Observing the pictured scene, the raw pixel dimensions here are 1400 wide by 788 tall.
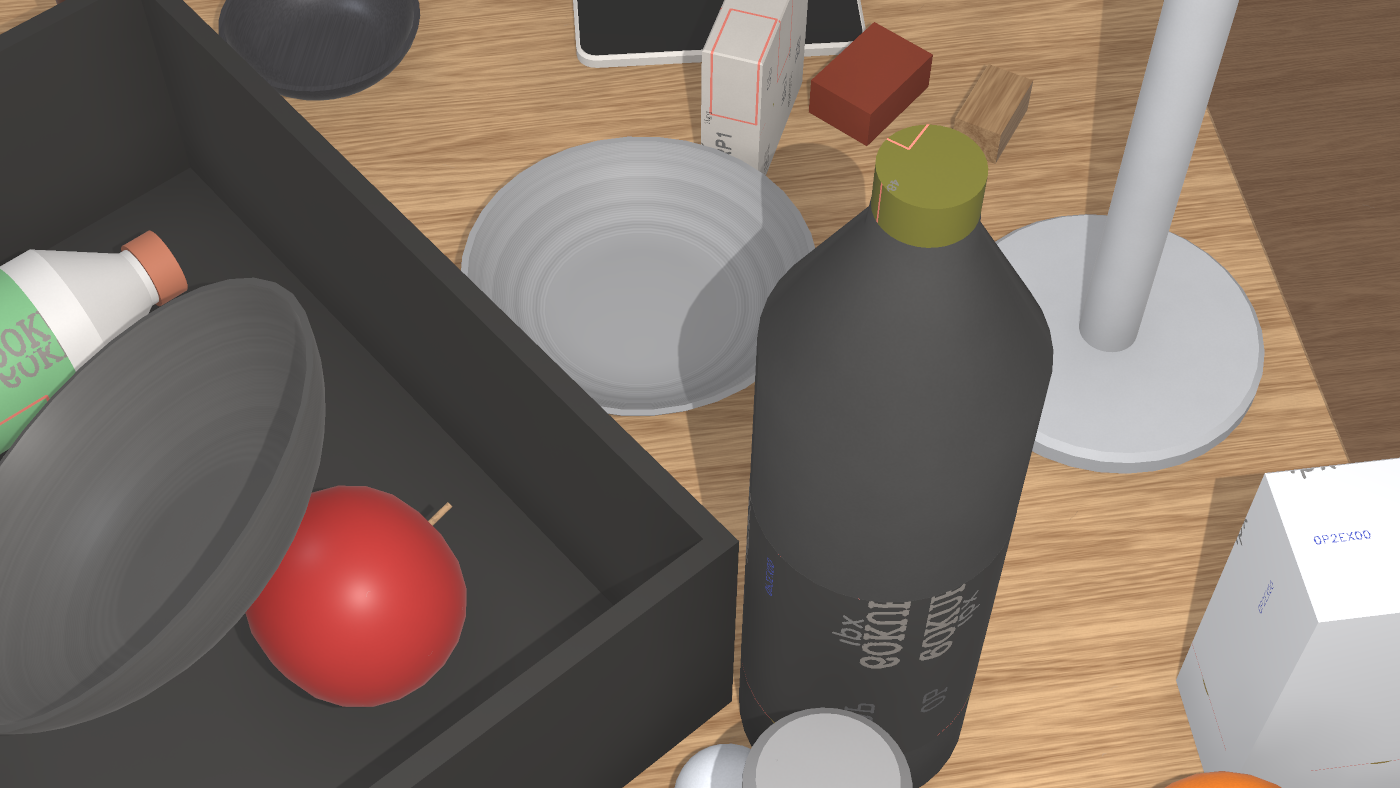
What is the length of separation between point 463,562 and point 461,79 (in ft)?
0.902

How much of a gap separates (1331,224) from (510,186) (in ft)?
4.600

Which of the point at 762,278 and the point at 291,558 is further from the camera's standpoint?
the point at 762,278

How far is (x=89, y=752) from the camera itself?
77.2 cm

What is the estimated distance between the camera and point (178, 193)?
3.070ft

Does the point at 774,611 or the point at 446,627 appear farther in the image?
the point at 446,627

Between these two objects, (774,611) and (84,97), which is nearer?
(774,611)

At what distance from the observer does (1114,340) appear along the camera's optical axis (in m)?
0.866

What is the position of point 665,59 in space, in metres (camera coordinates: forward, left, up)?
(0.986, 0.017, 0.163)

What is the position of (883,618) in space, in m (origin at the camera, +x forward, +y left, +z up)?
(0.647, -0.059, -0.072)

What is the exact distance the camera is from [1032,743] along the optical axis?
781 mm

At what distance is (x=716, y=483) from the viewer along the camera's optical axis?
2.785ft

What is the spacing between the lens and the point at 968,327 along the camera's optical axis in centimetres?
56.0

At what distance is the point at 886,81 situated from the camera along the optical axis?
0.955 metres

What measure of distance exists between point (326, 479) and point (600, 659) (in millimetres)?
215

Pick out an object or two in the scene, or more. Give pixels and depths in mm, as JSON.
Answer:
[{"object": "bowl", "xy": [639, 267], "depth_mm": 911}]

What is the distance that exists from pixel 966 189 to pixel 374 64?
0.516 meters

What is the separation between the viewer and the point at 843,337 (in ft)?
1.859
